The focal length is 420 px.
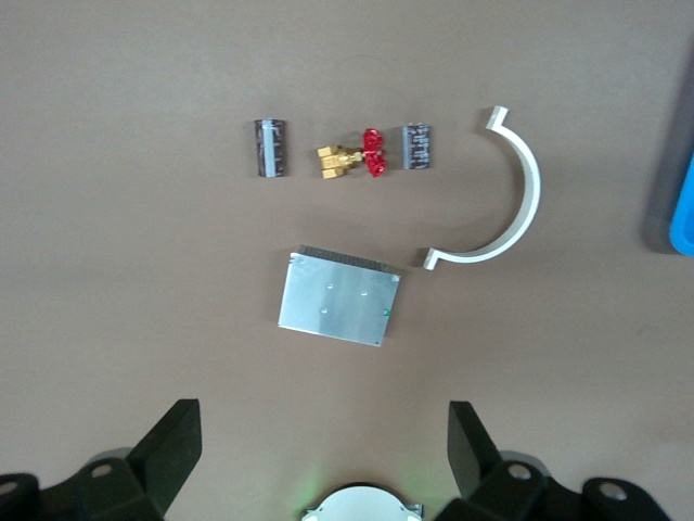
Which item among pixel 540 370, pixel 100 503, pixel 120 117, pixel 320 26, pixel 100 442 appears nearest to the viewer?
pixel 100 503

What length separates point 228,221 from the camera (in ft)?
1.679

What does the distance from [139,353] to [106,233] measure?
0.168 meters

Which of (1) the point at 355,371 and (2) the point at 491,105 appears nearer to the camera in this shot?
(2) the point at 491,105

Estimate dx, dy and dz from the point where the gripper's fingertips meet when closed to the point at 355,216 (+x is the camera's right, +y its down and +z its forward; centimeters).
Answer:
(1.6, -12.1, 34.5)

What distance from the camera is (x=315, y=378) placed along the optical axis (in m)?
0.581

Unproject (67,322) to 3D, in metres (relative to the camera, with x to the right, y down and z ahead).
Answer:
(-0.376, 0.077, 0.554)

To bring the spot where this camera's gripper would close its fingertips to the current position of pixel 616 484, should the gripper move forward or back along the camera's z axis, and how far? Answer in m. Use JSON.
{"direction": "back", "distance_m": 0.068}

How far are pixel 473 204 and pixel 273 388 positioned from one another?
0.362m

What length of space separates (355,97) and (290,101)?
0.239 ft

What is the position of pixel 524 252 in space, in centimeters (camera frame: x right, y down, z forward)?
(21.7, -1.6, 52.3)

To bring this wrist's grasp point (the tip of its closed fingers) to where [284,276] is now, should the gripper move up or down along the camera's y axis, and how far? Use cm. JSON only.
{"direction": "up", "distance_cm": 4.8}

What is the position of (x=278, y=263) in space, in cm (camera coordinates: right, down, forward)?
(-9.1, -0.2, 52.9)

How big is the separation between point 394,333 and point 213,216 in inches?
10.82

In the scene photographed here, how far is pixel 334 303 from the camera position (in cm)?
50.4

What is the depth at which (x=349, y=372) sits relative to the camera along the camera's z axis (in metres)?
0.579

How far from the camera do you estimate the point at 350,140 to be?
482mm

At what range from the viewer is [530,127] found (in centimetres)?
47.6

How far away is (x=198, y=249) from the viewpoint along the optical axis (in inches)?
20.58

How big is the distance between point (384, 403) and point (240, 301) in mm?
247

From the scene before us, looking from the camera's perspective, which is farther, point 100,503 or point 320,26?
point 320,26

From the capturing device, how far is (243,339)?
1.845ft

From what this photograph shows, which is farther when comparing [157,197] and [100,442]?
[100,442]

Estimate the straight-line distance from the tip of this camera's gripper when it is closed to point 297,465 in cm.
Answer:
52.8

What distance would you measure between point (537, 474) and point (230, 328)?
49.9 cm

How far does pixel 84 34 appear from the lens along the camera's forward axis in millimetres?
446

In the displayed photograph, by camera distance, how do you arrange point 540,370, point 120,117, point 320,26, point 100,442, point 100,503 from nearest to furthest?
point 100,503 → point 320,26 → point 120,117 → point 540,370 → point 100,442
